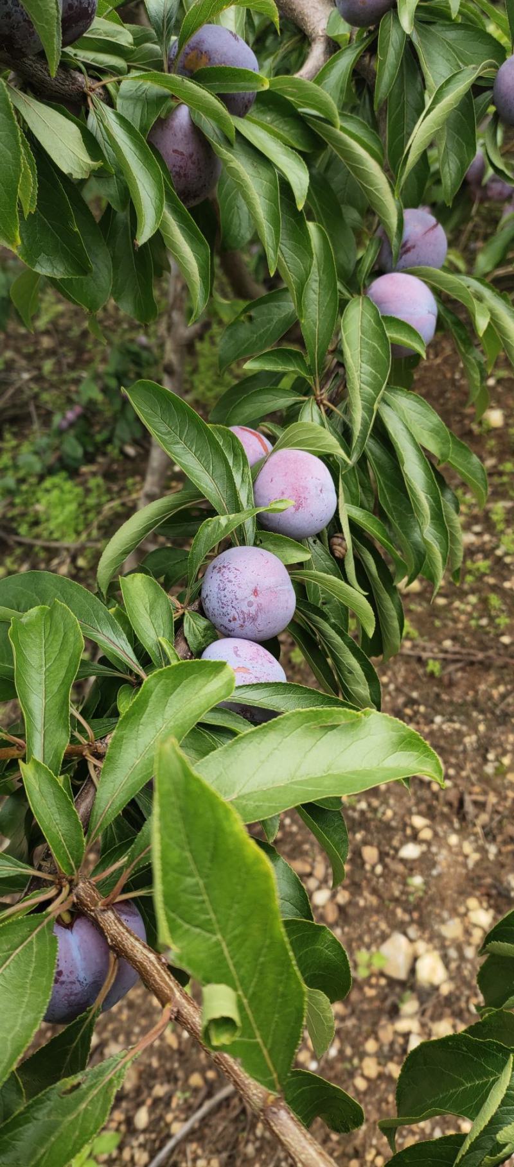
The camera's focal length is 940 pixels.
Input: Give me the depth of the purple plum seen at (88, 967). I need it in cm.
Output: The purple plum seen at (88, 967) sits about 37.7 cm away.
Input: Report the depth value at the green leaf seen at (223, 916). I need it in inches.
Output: Its depth is about 9.4 in.
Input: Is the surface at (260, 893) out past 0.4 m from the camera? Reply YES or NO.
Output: NO.
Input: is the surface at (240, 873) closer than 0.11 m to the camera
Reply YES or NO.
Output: NO.
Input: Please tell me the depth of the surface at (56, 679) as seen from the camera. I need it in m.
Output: Approximately 0.373 m.
